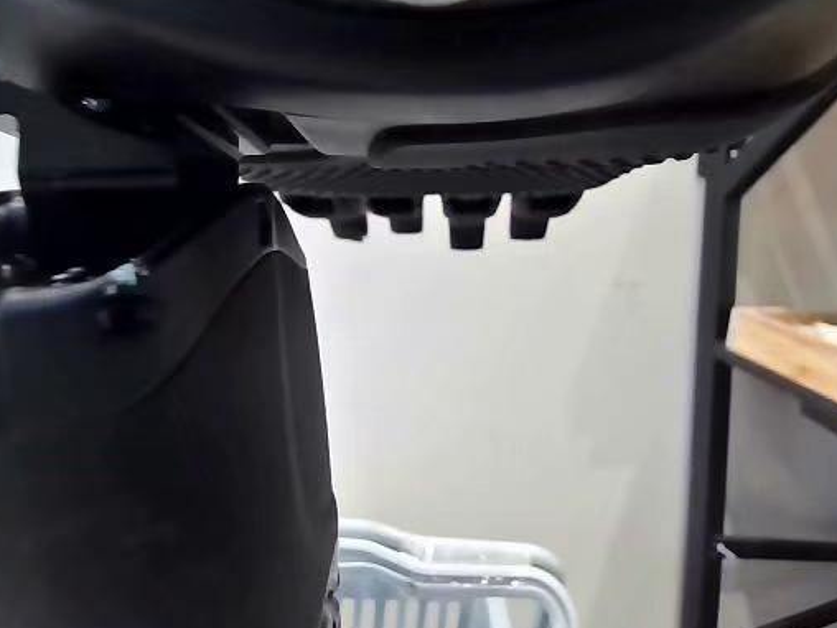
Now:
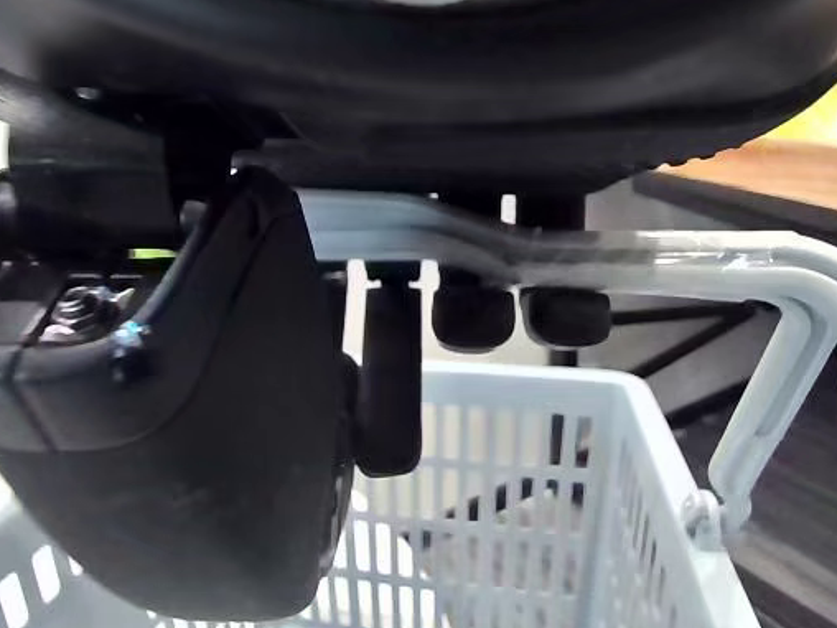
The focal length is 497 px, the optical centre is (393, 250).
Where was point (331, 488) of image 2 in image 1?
on the gripper
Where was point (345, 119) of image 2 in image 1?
on the gripper
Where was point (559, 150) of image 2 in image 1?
on the gripper
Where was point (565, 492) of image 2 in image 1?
out of view
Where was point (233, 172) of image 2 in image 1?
on the gripper
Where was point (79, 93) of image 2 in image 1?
on the gripper
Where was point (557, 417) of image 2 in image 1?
out of view
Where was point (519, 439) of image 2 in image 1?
out of view
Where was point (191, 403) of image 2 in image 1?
on the gripper
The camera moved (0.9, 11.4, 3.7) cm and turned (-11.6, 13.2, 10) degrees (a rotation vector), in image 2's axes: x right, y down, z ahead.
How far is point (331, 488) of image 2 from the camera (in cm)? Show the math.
In image 1: it moves with the camera, so can't triangulate
Depth by eye: about 8.6 cm
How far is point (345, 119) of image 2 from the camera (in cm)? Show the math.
In image 1: it moves with the camera, so can't triangulate
Depth by eye: about 5.7 cm
